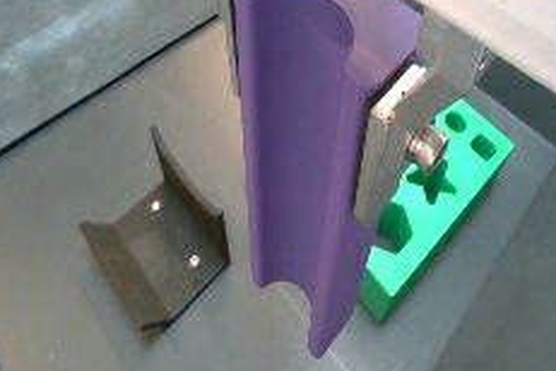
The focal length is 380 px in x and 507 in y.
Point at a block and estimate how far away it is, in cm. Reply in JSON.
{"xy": [424, 215], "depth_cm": 39.4}
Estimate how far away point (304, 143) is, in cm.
16.1
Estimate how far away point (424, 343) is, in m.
0.385
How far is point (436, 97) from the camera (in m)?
0.096
